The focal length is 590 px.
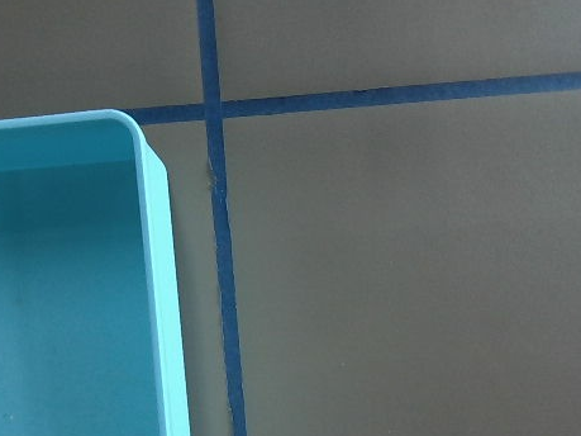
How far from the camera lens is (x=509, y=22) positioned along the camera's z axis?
358 mm

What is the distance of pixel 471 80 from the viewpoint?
35.8cm

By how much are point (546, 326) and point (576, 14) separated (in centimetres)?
18.7

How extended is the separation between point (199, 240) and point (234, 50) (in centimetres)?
11.6

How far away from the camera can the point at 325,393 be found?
1.180 feet

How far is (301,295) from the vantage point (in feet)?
1.176

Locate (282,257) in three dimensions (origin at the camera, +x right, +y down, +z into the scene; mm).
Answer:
(-5, 25, 358)

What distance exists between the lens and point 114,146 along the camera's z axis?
0.314 m

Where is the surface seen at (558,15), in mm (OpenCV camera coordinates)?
(159, -119, 359)

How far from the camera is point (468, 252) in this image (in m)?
0.360

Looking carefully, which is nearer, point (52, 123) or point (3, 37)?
point (52, 123)

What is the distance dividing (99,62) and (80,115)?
11.9 cm

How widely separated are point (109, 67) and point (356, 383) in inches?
9.61

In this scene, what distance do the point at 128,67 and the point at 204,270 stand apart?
0.130 metres

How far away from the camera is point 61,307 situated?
353 mm

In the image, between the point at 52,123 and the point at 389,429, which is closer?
the point at 52,123

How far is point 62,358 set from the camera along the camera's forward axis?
35.3 cm

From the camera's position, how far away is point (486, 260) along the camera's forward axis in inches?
14.18

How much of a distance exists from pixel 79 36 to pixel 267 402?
251 mm

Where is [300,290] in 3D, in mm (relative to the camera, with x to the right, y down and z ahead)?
(6, 45, 358)
